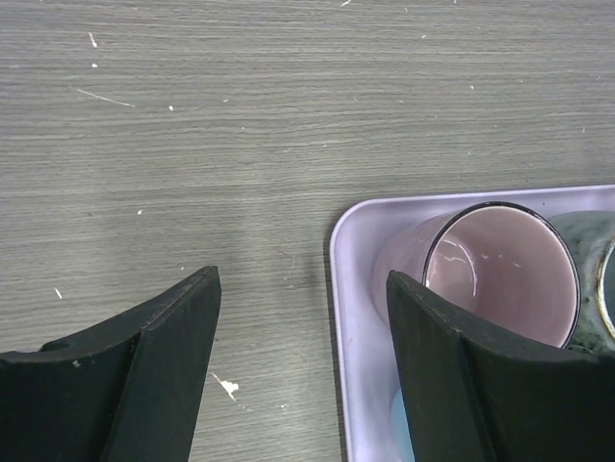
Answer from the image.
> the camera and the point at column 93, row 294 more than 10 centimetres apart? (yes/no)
yes
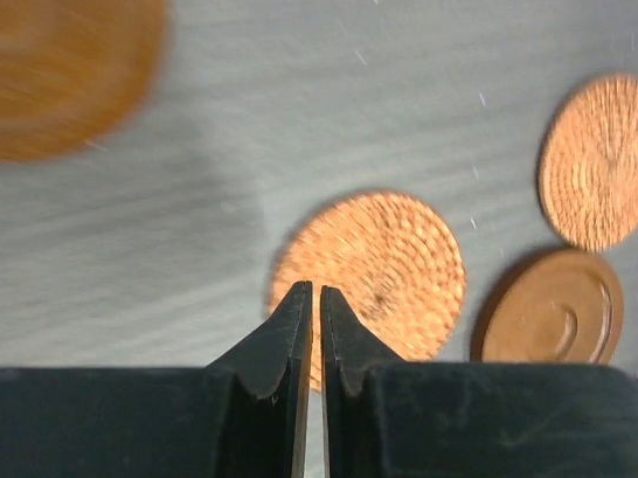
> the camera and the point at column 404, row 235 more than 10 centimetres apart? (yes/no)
yes
